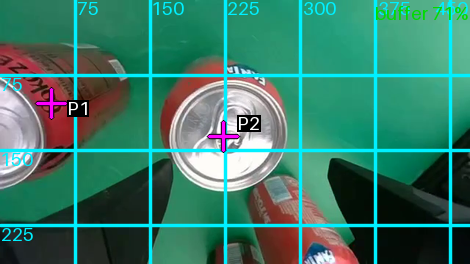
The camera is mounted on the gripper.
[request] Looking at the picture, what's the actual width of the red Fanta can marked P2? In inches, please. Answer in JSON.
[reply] {"answer_in": 2.5}
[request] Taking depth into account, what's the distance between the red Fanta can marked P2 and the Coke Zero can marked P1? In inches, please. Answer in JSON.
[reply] {"answer_in": 3.0}
